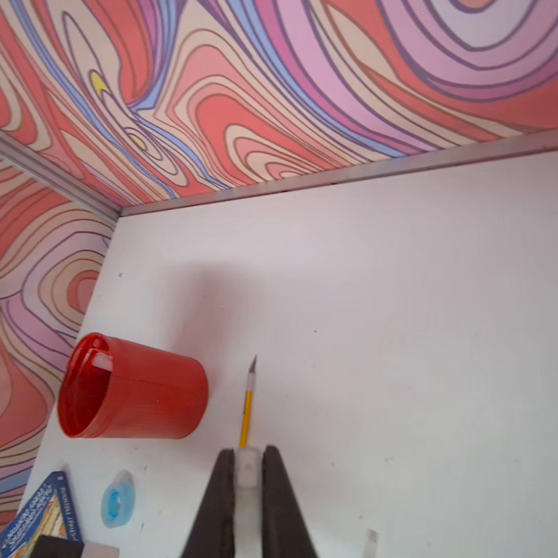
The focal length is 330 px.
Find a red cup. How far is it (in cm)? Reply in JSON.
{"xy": [147, 392], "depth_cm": 37.5}
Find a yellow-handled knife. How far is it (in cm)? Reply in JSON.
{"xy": [246, 412], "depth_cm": 41.5}
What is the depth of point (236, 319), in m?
0.479
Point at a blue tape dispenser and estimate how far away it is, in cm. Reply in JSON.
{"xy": [116, 500], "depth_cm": 46.9}
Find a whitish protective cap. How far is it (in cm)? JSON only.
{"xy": [248, 470], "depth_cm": 8.8}
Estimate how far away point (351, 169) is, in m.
0.468
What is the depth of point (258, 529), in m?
0.082
